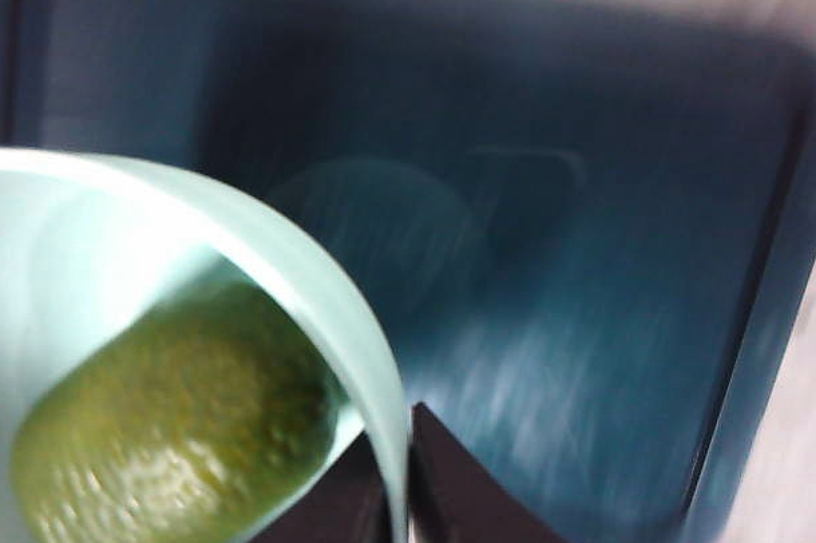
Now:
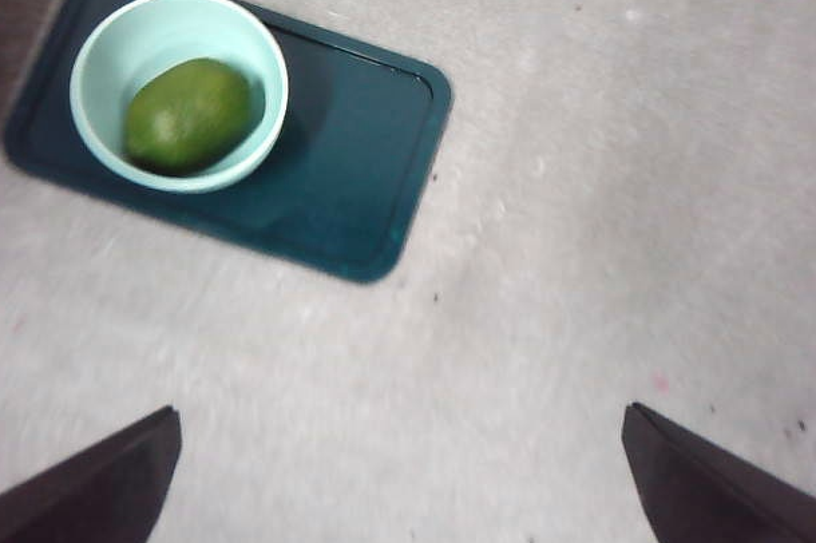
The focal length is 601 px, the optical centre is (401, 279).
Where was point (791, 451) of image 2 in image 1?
out of view
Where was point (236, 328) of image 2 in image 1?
out of view
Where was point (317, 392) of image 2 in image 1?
out of view
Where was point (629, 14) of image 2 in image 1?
out of view
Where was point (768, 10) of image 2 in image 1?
out of view
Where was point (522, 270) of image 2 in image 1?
out of view
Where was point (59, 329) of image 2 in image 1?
out of view
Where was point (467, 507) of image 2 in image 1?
out of view
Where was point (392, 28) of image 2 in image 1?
out of view
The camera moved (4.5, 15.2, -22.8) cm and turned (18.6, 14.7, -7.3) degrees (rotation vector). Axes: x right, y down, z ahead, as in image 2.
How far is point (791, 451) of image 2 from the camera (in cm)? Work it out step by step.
Same point in image 1: out of view, so can't triangulate
Estimated depth ≈ 40.2 cm
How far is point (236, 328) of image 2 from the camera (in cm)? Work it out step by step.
Same point in image 1: out of view, so can't triangulate
Estimated depth ≈ 38.6 cm
